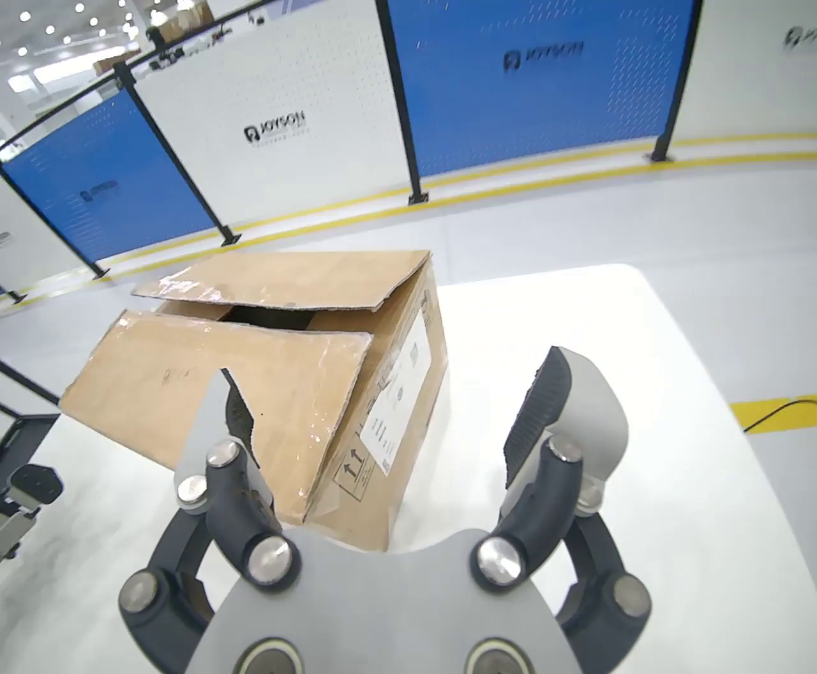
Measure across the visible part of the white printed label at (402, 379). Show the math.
Actual size ≈ 12.4 cm
Opposite edges: (373, 457), (424, 322)
Size in pixels = √((424 − 373)² + (457 − 322)²) = 144 px
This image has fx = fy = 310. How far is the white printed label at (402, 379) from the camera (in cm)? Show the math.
Distance from the camera = focal length × actual size ÷ size in pixels = 310 × 12.4 ÷ 144 = 26.7 cm
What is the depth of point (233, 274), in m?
0.31
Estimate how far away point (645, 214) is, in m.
1.51
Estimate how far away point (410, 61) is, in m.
1.56
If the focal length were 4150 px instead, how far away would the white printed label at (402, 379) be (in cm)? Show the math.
Distance from the camera = focal length × actual size ÷ size in pixels = 4150 × 12.4 ÷ 144 = 357.4 cm
